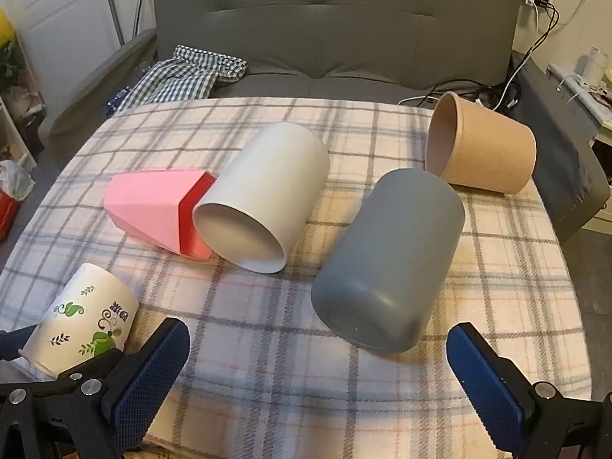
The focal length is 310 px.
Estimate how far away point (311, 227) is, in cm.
24.8
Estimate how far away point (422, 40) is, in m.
0.72
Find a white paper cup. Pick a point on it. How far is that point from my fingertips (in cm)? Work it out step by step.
Where the fingertips would meet: pixel (322, 317), depth ≈ 12.9 cm
White paper cup: pixel (254, 213), depth ≈ 17.2 cm
Forward = object depth - fingertip depth = 17.2 - 12.9 = 4.3 cm
Right of the fingertips ≈ -3.8 cm
Down from the fingertips ≈ -4.7 cm
Total distance = sqrt(forward^2 + right^2 + down^2) = sqrt(4.3^2 + (-3.8)^2 + (-4.7)^2) = 7.4 cm
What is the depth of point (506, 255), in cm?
23.0
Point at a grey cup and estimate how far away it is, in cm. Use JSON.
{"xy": [376, 288], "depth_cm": 14.6}
